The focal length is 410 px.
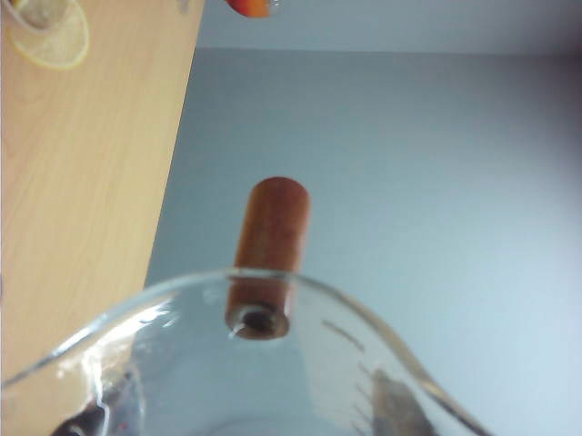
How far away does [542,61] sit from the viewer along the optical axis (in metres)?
2.107

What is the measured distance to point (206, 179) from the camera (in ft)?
6.650

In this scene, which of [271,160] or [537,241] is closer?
[537,241]

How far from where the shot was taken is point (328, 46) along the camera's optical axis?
2.348 m

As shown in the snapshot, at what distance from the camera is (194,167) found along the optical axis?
2.071 meters

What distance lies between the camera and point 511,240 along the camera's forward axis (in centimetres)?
172.0

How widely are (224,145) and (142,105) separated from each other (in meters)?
1.465

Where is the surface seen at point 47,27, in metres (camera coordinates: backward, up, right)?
(-0.289, 0.132, -0.174)

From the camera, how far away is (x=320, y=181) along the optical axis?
77.25 inches

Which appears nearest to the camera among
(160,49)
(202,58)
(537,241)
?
(160,49)

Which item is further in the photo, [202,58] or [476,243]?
[202,58]

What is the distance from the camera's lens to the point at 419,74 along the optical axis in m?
2.198

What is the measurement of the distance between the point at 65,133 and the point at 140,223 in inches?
9.44

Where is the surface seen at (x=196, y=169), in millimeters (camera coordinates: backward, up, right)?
(-2063, 236, -495)

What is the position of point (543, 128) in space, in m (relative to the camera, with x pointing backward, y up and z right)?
(-1.930, 0.410, 1.148)

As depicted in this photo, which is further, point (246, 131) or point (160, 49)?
point (246, 131)

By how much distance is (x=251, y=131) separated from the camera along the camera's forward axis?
2.155 meters

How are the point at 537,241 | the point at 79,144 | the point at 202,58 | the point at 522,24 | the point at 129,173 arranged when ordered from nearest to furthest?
the point at 79,144, the point at 129,173, the point at 537,241, the point at 522,24, the point at 202,58

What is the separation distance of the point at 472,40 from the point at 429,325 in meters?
1.497

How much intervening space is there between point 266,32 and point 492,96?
49.29 inches

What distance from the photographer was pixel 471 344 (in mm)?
1564

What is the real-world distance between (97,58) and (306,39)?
198.8 centimetres

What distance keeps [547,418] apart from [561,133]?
1233 mm
